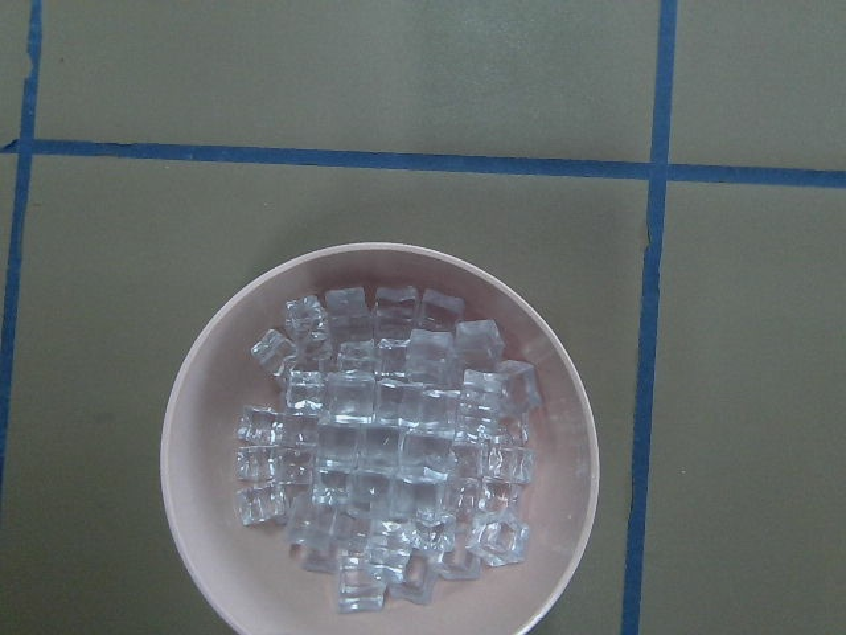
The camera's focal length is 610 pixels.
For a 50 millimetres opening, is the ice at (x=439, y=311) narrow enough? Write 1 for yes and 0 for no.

1

